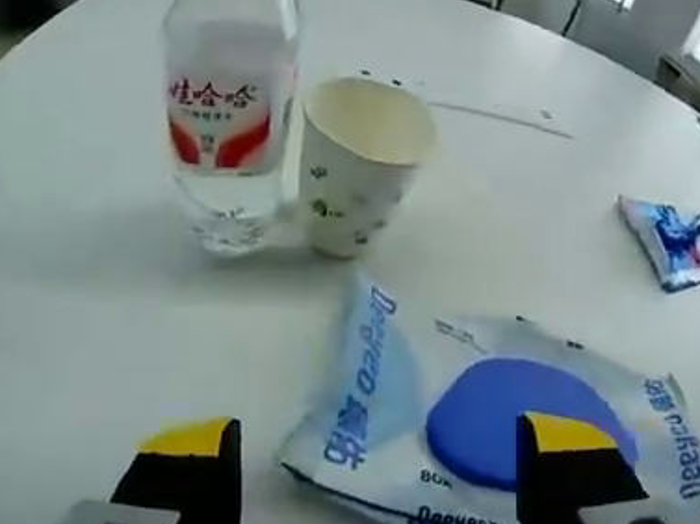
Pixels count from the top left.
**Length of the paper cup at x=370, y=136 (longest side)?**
9.2 cm

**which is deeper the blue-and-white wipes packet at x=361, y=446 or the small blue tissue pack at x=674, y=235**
the small blue tissue pack

